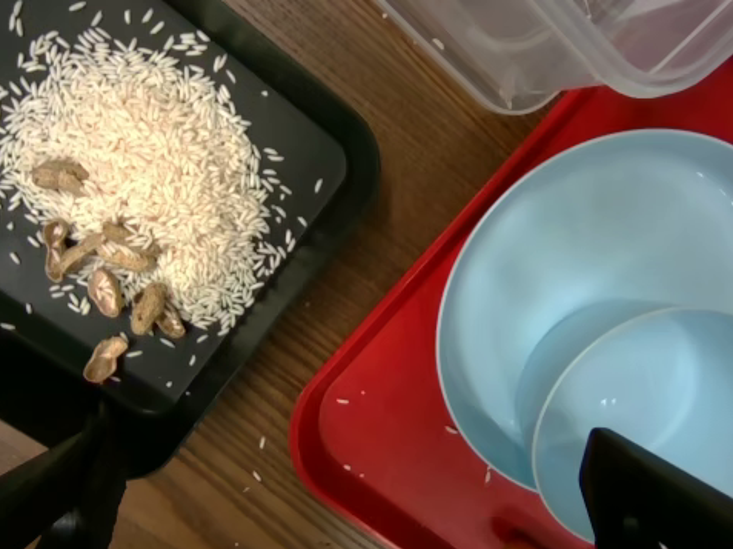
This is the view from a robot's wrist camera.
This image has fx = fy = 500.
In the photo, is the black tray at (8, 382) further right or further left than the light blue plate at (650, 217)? left
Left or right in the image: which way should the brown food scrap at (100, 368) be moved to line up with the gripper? right
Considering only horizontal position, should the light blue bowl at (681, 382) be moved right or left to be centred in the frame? left
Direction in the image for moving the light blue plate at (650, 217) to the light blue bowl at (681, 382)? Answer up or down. down
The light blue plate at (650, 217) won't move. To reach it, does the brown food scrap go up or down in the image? up
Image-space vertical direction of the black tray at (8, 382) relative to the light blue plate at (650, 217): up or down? down
